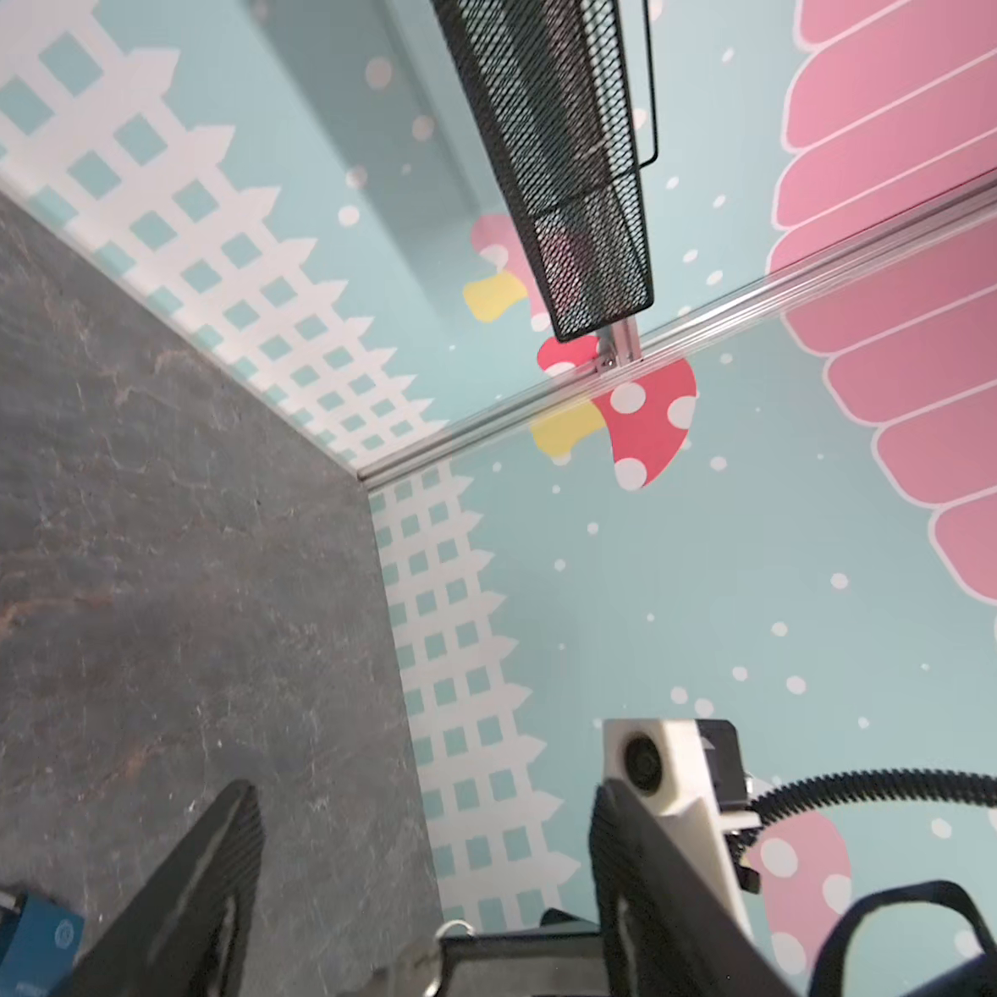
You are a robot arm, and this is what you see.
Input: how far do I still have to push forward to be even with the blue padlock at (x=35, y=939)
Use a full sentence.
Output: In the pointing direction, the distance still to close between the jaws and the blue padlock at (x=35, y=939) is 8.8 centimeters.
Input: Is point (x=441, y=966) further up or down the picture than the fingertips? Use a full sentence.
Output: In the picture, point (x=441, y=966) appears further down.
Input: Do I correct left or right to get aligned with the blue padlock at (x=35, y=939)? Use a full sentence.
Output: To center on the blue padlock at (x=35, y=939), the arm must translate left.
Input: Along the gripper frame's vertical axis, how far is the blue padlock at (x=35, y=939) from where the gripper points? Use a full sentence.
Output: In the gripper's frame, the vertical correction needed to align with the blue padlock at (x=35, y=939) is 20.3 centimeters down.
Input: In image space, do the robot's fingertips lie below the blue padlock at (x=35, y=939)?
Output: No.
